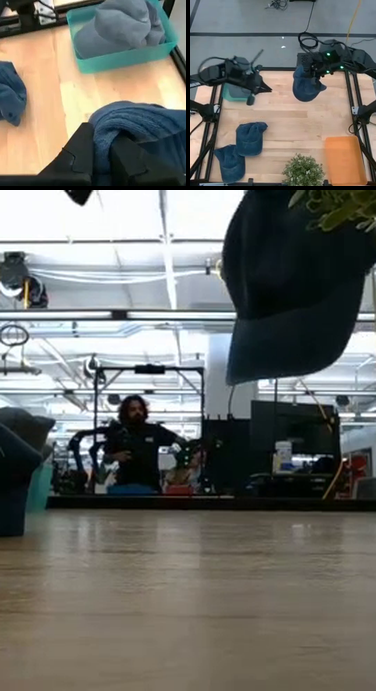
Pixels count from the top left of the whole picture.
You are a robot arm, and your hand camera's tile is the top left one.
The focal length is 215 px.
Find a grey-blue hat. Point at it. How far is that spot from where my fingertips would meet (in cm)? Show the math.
Where the fingertips would meet: pixel (94, 131), depth: about 10.9 cm
Grey-blue hat: pixel (121, 20), depth: about 46.5 cm
Forward = object depth - fingertip depth = 46.5 - 10.9 = 35.6 cm
Right of the fingertips: about 9.5 cm
Down from the fingertips: about -18.1 cm
Distance = sqrt(forward^2 + right^2 + down^2) = sqrt(35.6^2 + 9.5^2 + (-18.1)^2) = 41.1 cm
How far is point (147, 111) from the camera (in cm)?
9.9
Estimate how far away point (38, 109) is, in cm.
53.0
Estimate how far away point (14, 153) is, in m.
0.482
